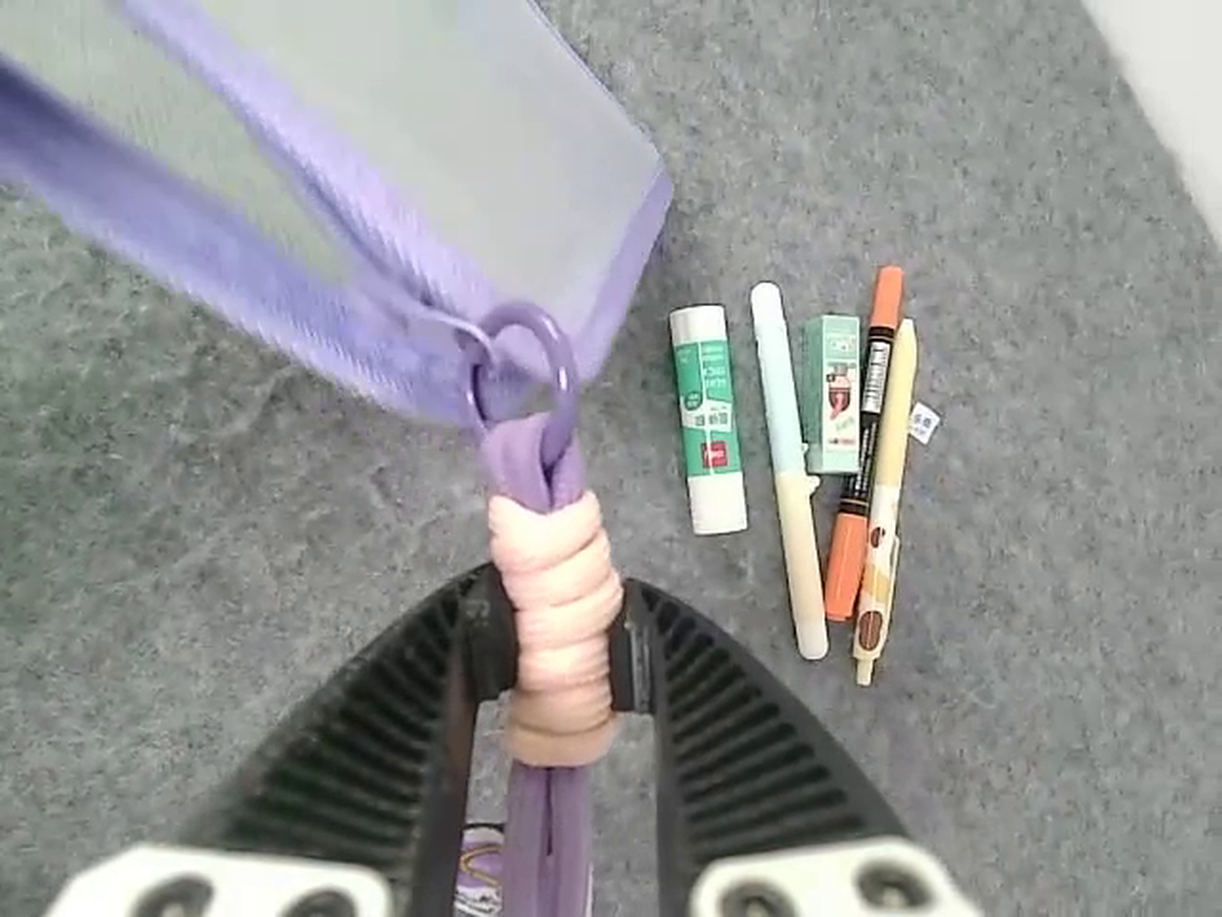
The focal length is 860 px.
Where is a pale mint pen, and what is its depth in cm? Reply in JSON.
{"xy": [787, 470], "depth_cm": 32.2}
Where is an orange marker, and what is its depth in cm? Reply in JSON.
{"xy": [863, 449], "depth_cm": 33.2}
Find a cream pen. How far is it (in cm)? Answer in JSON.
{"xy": [883, 505], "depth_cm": 33.5}
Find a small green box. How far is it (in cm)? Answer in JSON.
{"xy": [831, 390], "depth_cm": 32.2}
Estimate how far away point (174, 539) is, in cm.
26.9
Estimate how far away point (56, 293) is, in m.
0.262
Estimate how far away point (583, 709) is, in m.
0.116
